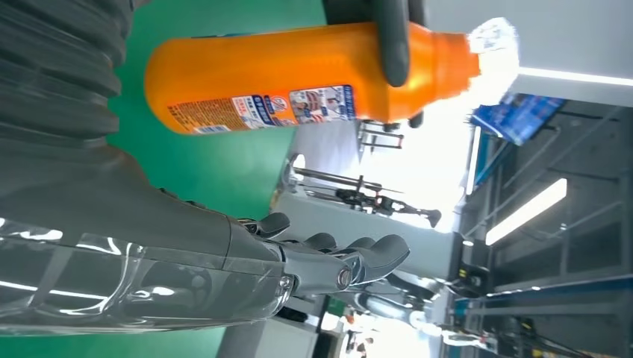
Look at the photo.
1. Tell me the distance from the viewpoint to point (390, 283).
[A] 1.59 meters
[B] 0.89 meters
A
